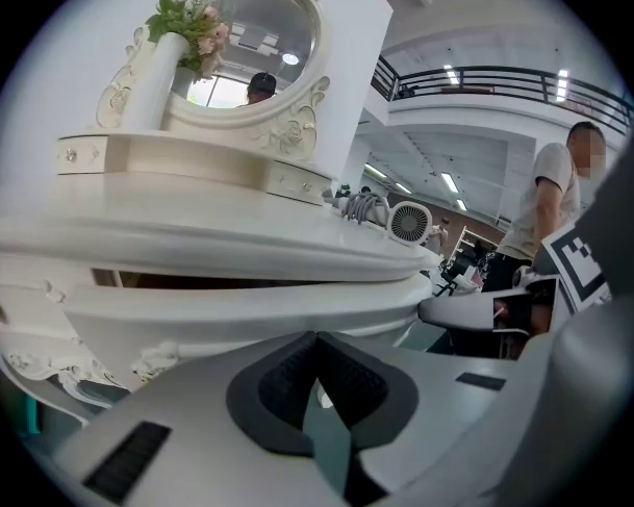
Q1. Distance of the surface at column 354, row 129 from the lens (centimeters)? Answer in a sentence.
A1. From the lens, the surface at column 354, row 129 is about 51.5 cm away.

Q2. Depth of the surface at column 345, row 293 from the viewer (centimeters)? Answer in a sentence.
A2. The surface at column 345, row 293 is at a depth of 12.8 cm.

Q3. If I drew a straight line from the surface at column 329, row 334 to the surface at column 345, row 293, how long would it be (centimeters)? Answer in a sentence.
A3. The surface at column 345, row 293 lies at a distance from the surface at column 329, row 334 of about 3.8 cm.

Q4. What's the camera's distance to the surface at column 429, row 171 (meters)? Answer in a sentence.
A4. From the viewpoint of this photo, the surface at column 429, row 171 is 3.317 m away.

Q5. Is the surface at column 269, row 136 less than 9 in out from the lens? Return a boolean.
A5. False

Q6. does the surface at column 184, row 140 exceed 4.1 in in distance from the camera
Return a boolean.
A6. True

